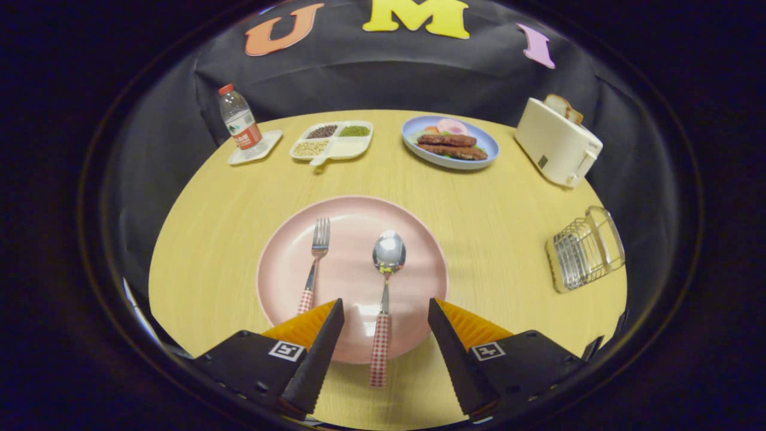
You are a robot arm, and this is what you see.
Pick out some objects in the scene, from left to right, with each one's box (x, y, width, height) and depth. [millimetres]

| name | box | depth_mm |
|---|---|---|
| white divided tray | [228, 130, 54, 36] | 378 |
| pink plate | [256, 196, 192, 167] | 200 |
| white divided tray | [290, 121, 83, 45] | 334 |
| fork with checkered handle | [297, 218, 33, 96] | 214 |
| spoon with checkered handle | [368, 230, 38, 158] | 208 |
| blue plate | [402, 116, 98, 54] | 377 |
| brown sausage | [418, 134, 59, 13] | 310 |
| brown sausage | [418, 144, 70, 16] | 299 |

